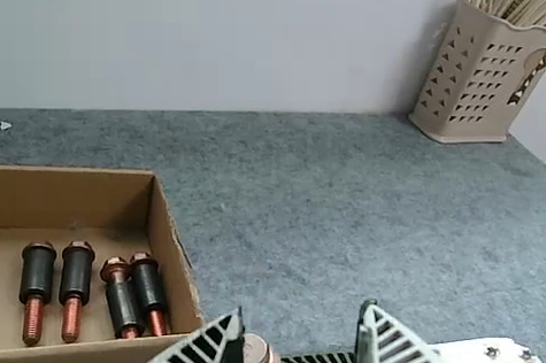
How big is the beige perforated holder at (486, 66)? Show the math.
Actual size ≈ 15.0 cm
Edge pixels: (459, 141), (510, 24)
Size in pixels = √((510 − 459)² + (141 − 24)²) = 128 px
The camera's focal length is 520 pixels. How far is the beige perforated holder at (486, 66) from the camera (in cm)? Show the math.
Depth = focal length × actual size ÷ size in pixels = 520 × 15.0 ÷ 128 = 60.9 cm
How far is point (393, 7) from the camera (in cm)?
59.2
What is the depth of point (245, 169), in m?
0.50
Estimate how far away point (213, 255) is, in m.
0.40
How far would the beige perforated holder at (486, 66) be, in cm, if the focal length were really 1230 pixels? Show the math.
Depth = focal length × actual size ÷ size in pixels = 1230 × 15.0 ÷ 128 = 144.1 cm
